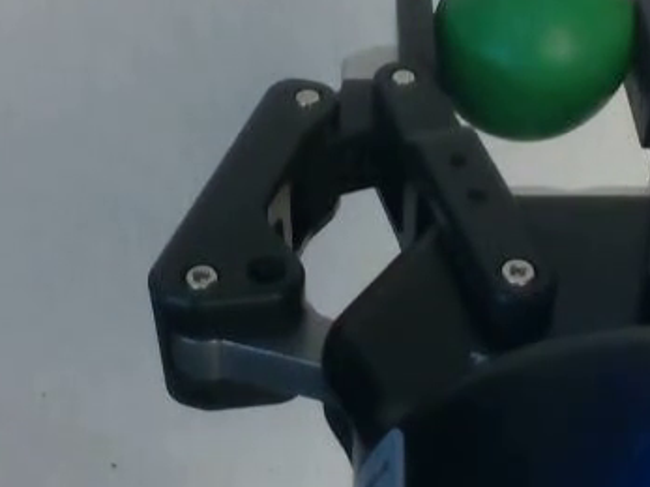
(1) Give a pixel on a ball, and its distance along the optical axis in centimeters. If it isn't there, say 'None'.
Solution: (531, 36), 19.6 cm
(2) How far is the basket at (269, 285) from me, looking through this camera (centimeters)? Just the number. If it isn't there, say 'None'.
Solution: None
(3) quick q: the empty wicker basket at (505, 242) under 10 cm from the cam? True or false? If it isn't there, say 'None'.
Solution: None
